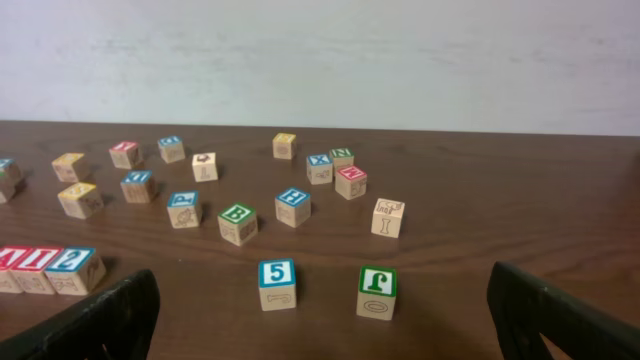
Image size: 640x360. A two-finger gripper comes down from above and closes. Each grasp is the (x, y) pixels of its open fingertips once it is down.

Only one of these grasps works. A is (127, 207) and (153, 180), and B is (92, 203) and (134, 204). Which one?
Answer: A

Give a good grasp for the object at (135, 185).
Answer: [[112, 204], [166, 182]]

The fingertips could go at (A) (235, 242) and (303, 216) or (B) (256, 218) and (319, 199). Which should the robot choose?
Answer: B

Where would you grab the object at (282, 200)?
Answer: [[261, 214], [325, 211]]

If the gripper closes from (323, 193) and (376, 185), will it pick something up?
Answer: Yes

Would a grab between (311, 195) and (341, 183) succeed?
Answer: No

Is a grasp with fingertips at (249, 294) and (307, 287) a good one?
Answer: Yes

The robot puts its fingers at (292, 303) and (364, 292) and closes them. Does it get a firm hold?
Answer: No

